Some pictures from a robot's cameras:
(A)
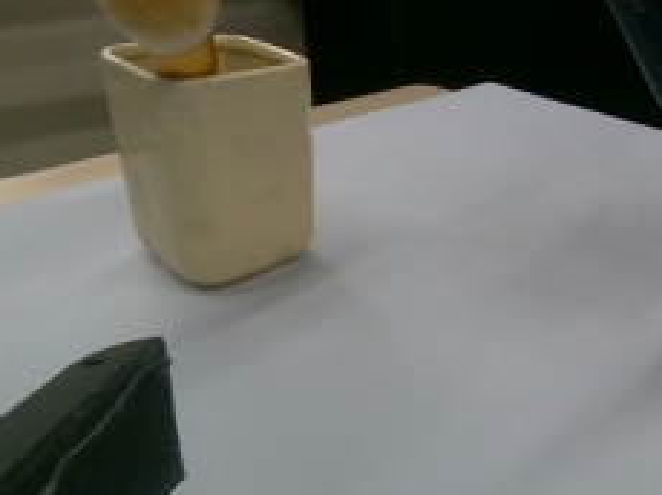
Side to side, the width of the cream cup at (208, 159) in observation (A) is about ninety-six millimetres.
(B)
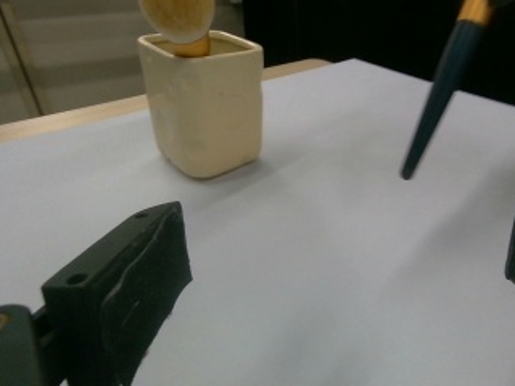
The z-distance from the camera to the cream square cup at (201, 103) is two hundred sixty-nine millimetres.
